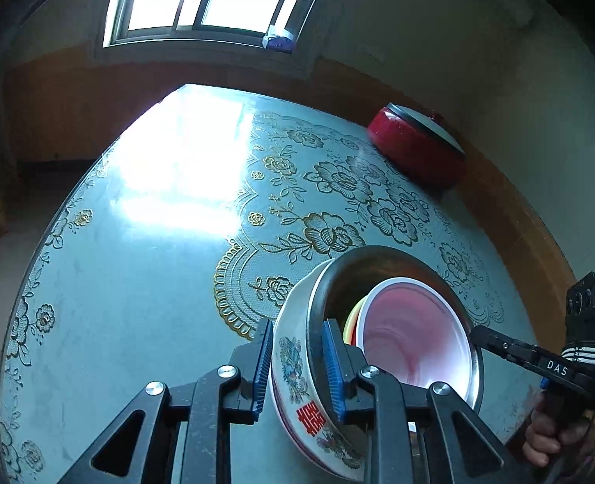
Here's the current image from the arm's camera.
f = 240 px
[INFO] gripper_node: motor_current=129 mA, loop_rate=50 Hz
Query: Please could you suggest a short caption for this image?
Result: Gripper reaching for nested bowls
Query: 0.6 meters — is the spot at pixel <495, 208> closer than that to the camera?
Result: Nope
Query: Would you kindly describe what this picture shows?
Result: A black gripper with blue-edged fingers reaches toward a group of nested bowls on a shiny, flower-patterned tabletop, with a red pot farther back and a window beyond.
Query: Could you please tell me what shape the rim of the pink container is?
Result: The rim of the pink container is round.
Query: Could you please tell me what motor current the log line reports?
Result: The log line reports a motor current of 129 mA.
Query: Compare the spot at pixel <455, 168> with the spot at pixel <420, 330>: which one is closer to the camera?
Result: The spot at pixel <420, 330>
